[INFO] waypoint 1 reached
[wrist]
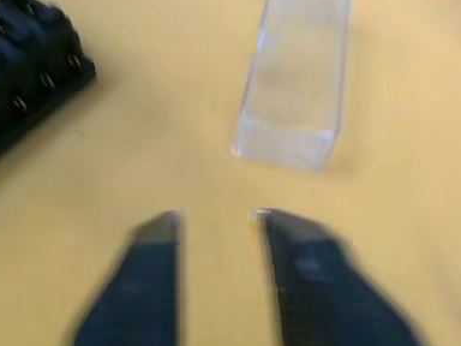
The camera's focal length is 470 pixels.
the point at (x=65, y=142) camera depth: 17.5 centimeters
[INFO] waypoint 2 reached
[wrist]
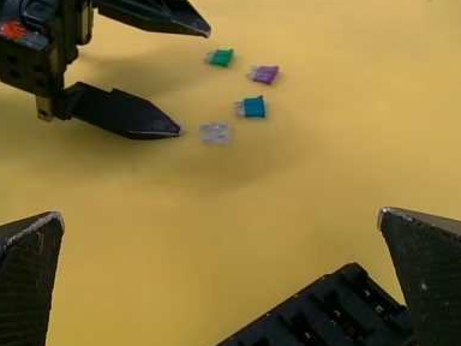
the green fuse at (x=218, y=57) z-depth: 34.8 centimeters
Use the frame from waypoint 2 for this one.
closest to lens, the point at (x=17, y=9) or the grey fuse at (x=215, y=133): the point at (x=17, y=9)
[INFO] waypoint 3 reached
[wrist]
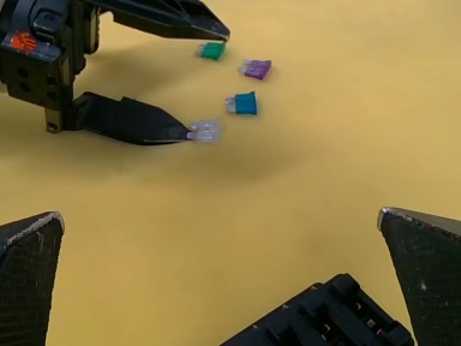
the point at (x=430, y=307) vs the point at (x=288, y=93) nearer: the point at (x=430, y=307)
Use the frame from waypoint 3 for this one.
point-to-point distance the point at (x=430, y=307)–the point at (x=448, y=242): 1.4 centimeters
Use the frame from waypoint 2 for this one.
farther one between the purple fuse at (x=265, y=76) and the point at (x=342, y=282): the purple fuse at (x=265, y=76)
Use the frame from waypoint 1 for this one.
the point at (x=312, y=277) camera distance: 7.3 centimeters
